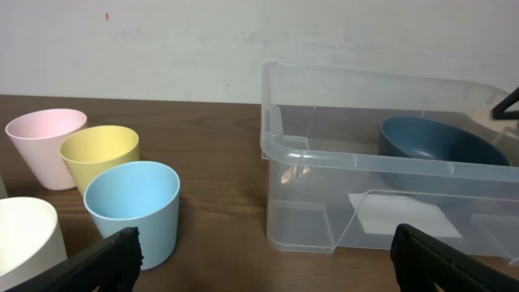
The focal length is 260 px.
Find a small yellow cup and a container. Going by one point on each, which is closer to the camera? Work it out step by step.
Small yellow cup: at (100, 147), depth ~ 31.3 cm
Container: at (346, 191), depth ~ 22.1 cm
Compare the depths: 22.1 < 31.3
Answer: container
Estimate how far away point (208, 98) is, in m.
0.595
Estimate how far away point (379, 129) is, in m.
0.454
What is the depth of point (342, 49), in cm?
56.7
